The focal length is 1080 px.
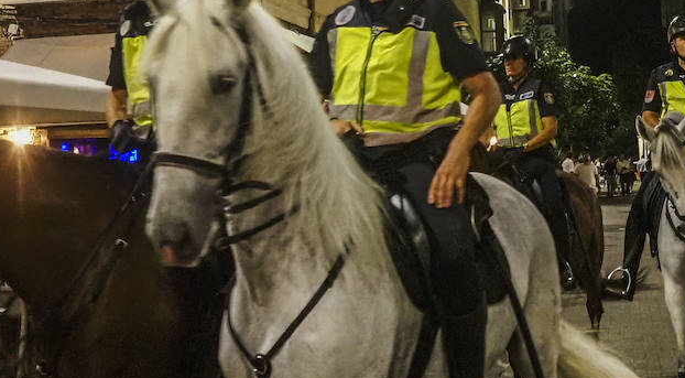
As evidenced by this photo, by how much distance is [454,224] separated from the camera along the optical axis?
3.75 m

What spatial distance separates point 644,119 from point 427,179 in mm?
4469

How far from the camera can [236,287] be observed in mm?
3382

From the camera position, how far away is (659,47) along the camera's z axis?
69.4 metres

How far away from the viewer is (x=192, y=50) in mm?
2901

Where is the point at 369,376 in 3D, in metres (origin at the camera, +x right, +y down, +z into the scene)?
(0.08, 0.56, 3.27)

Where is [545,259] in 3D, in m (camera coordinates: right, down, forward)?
(0.89, 0.31, 4.80)

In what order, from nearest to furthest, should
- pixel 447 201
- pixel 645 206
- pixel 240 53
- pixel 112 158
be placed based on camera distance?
pixel 240 53 < pixel 447 201 < pixel 112 158 < pixel 645 206

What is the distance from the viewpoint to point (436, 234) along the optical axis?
146 inches

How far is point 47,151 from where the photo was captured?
4142 mm

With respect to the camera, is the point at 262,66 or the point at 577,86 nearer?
the point at 262,66

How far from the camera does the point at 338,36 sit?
4045 millimetres

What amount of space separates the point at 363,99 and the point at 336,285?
0.94 m

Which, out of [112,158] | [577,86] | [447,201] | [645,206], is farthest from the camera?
[577,86]

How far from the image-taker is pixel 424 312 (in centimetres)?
361

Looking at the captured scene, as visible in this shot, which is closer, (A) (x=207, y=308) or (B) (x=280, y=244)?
(B) (x=280, y=244)

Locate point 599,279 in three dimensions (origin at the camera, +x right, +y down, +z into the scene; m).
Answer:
(2.23, 0.78, 9.53)

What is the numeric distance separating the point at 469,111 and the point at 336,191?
0.83 m

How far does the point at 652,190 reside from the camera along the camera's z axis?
7.96m

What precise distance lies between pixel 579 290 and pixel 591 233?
657cm

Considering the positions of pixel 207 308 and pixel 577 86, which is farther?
pixel 577 86

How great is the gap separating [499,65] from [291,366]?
33051 mm

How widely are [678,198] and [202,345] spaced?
13.8ft
